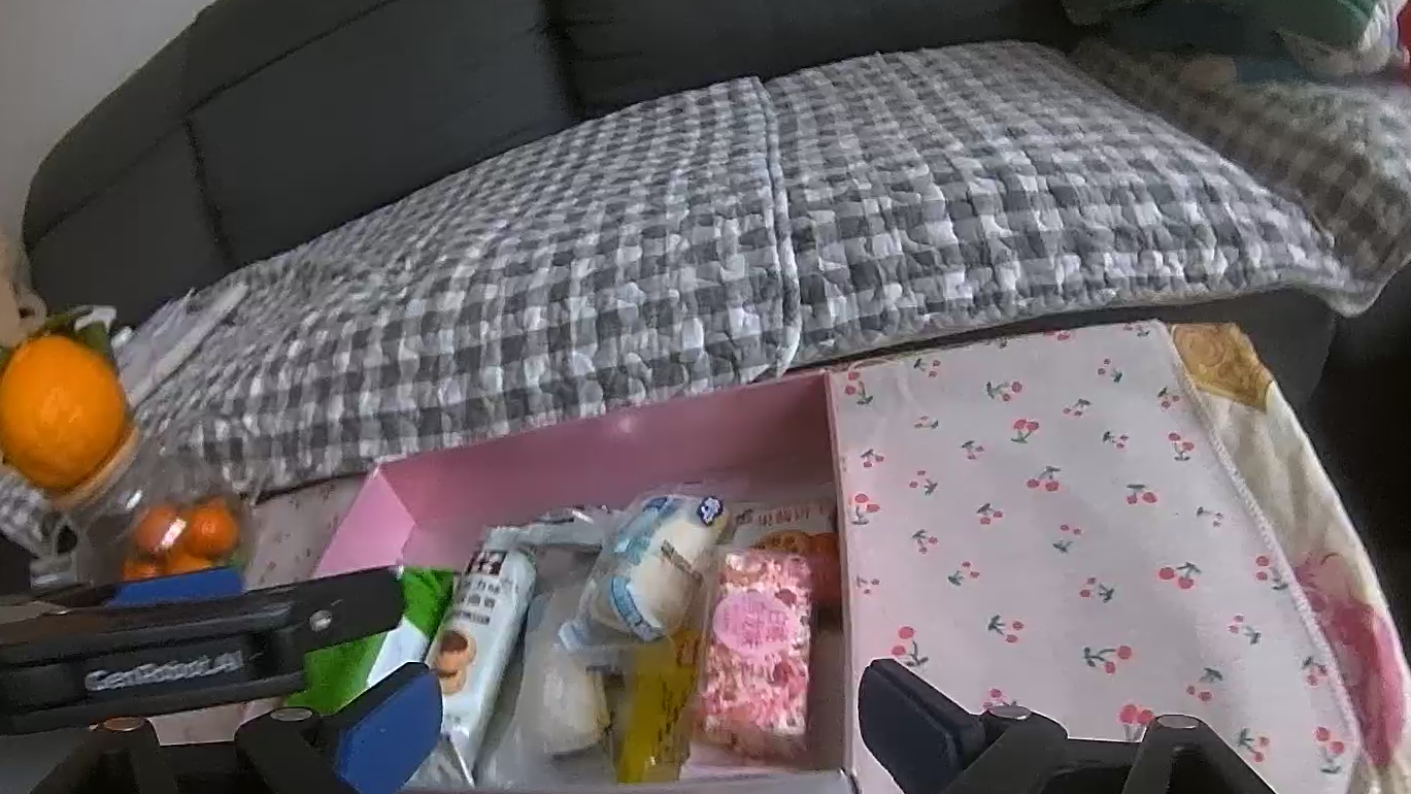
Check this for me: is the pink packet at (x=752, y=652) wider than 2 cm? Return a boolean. True
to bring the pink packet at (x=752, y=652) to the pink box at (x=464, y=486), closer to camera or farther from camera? Farther.
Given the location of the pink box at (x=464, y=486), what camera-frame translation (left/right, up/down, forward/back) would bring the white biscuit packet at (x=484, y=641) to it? Left: 3.2 cm, up: 6.4 cm, forward: 9.9 cm.
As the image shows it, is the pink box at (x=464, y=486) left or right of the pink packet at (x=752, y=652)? Left.
